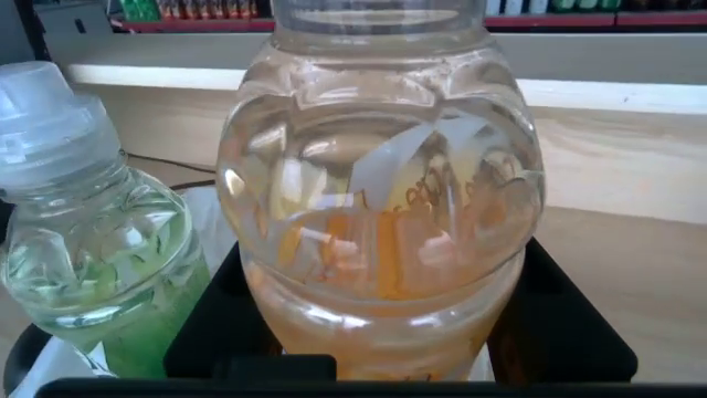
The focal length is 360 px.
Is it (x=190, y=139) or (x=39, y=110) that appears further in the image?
(x=190, y=139)

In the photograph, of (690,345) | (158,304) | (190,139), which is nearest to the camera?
(158,304)

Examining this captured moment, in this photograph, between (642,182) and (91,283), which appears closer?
(91,283)

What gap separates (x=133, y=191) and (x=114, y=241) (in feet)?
0.07

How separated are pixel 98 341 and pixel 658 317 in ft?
1.24

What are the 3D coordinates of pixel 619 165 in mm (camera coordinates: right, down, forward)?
(272, -35, 361)

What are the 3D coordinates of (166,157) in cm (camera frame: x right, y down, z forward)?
(-27.6, -6.4, 54.4)

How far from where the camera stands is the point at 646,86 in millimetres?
231

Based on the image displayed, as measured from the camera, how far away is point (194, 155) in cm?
52.7

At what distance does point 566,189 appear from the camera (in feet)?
1.28

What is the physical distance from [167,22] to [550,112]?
170.5 centimetres

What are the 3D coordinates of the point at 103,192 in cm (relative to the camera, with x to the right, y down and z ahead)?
(-8.3, -0.2, 12.2)

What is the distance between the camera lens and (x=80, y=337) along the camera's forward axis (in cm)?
12.6

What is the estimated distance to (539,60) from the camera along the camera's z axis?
280mm

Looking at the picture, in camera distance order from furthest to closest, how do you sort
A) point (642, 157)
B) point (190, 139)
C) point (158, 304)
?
point (190, 139) → point (642, 157) → point (158, 304)

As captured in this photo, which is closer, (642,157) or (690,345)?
(690,345)

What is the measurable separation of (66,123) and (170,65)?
0.828ft

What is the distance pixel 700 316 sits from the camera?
0.942ft

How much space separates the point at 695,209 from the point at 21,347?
61.7cm

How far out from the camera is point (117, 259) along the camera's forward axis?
0.12m

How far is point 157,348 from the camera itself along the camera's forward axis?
148mm

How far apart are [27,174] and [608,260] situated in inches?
16.36

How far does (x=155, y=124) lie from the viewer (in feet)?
1.68
